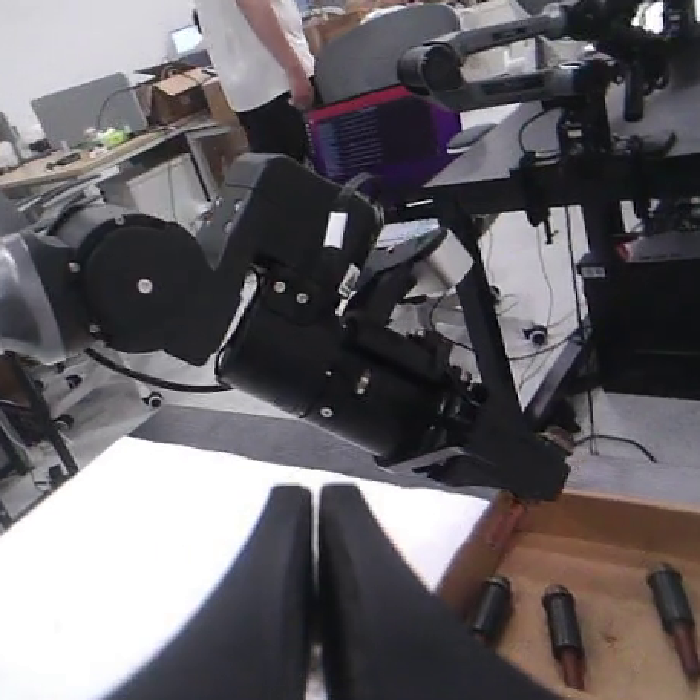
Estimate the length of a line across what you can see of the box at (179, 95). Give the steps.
Physical size ~ 21.1 cm
Edges: (171, 75), (187, 115)
Size in the image = sqrt((187 - 171)**2 + (115 - 75)**2) = 43 px
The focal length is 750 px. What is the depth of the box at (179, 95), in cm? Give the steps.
Distance from the camera = focal length * physical size / size in the image = 750 * 21.1 / 43 = 368.0 cm
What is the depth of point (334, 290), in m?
0.368
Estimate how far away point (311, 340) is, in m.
0.362
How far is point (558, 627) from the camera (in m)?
0.462
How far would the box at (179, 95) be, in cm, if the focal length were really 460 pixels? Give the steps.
Distance from the camera = focal length * physical size / size in the image = 460 * 21.1 / 43 = 225.7 cm
